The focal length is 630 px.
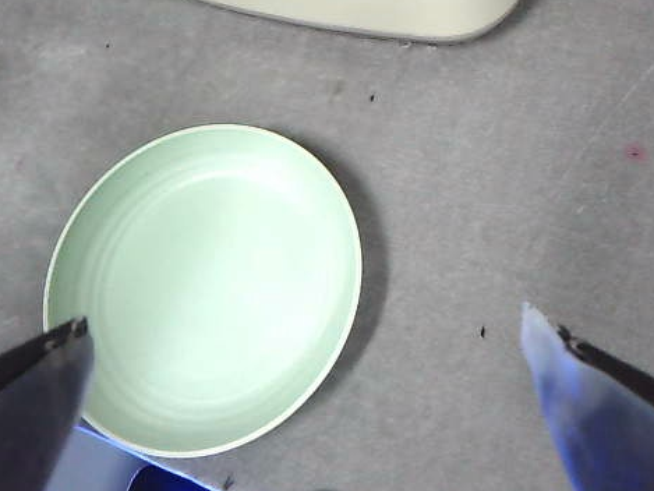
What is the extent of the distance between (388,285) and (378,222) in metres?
0.04

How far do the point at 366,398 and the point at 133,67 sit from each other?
293mm

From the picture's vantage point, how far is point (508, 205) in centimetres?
36.4

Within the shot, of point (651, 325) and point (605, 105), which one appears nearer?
point (651, 325)

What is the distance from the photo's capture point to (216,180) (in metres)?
0.40

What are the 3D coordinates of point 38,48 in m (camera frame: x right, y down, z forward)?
(-0.228, -0.156, 0.488)

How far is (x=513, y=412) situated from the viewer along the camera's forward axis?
1.089ft

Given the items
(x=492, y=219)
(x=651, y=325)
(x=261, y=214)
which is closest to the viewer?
(x=651, y=325)

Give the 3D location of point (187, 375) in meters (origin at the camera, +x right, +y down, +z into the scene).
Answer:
(-0.082, 0.077, 0.374)

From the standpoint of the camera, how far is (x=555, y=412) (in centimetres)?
12.3

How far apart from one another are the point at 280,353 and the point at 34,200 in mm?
219

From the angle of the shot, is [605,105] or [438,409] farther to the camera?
[605,105]

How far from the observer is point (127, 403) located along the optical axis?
371mm

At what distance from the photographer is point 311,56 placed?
16.78 inches

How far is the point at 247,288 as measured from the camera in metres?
0.38

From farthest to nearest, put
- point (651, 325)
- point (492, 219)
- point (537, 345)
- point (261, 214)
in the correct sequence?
point (261, 214) > point (492, 219) > point (651, 325) > point (537, 345)

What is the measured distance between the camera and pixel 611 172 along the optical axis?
0.35 meters

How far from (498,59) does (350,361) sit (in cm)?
20.8

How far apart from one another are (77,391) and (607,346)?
0.934 ft

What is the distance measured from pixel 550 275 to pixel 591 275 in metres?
0.02

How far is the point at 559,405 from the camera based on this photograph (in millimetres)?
121

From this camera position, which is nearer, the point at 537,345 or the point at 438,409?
the point at 537,345

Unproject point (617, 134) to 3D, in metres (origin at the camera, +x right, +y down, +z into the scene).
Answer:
(0.165, -0.064, 0.361)
